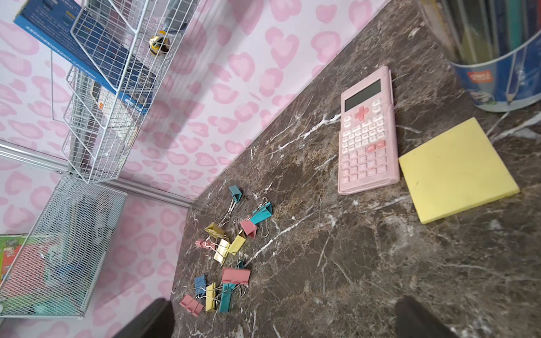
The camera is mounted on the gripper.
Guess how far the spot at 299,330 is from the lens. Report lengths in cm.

approximately 30.4 centimeters

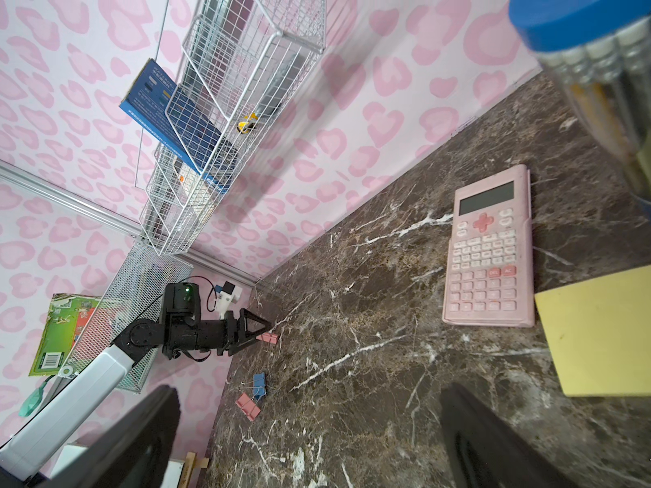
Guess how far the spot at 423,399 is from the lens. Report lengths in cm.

approximately 30.5 centimeters

